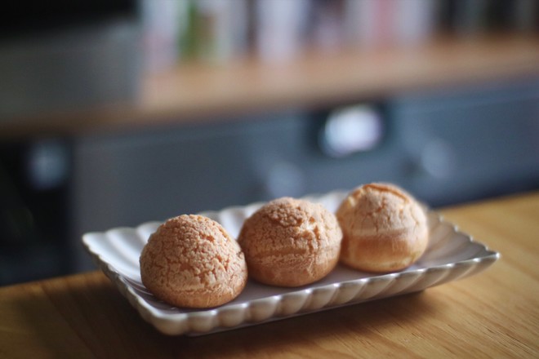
gripper opening for the baked pastry crust near x=193, y=263 - 6.7 centimetres
depth at the rectangular serving plate near x=275, y=299 - 69.2 centimetres
the baked pastry crust near x=193, y=263 observed depth - 70.3 centimetres
